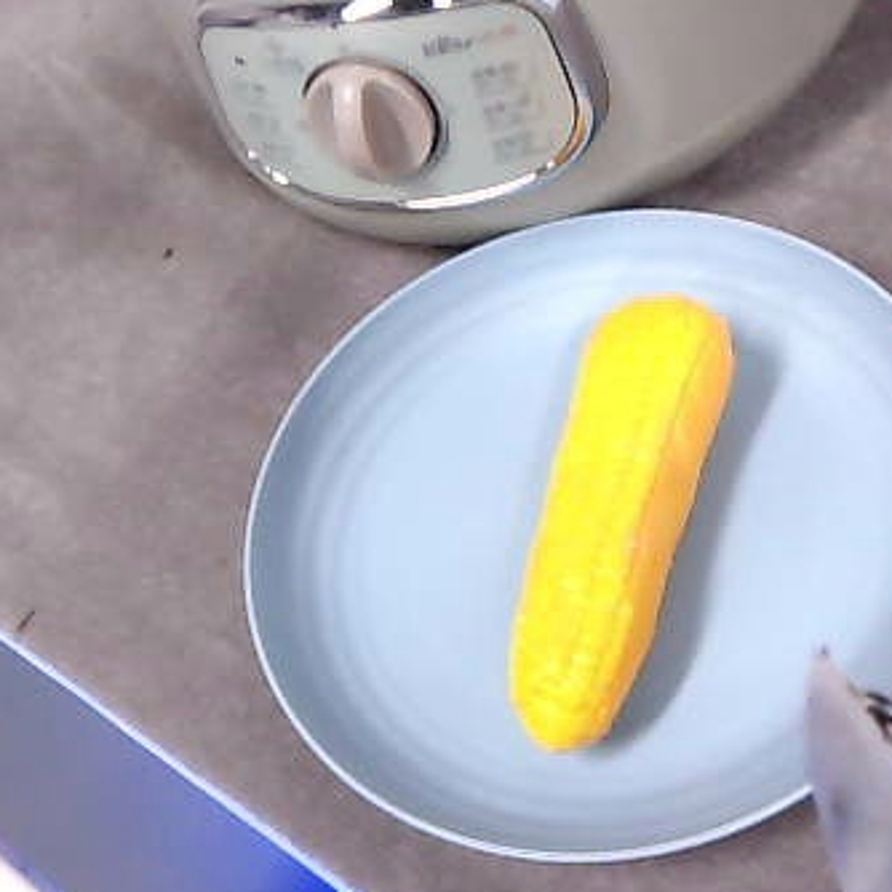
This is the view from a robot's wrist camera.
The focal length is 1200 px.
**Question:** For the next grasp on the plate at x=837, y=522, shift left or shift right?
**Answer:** Right

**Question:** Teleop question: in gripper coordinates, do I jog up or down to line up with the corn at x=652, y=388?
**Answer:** Down

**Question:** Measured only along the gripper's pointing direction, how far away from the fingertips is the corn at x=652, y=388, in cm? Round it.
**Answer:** 19 centimetres

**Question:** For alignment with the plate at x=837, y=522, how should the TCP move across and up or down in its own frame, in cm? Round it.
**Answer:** Right 12 centimetres; down 6 centimetres

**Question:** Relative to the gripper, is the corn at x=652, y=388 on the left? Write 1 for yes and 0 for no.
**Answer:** 0

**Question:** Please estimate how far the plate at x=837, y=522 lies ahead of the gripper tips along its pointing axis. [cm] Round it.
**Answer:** 18 centimetres

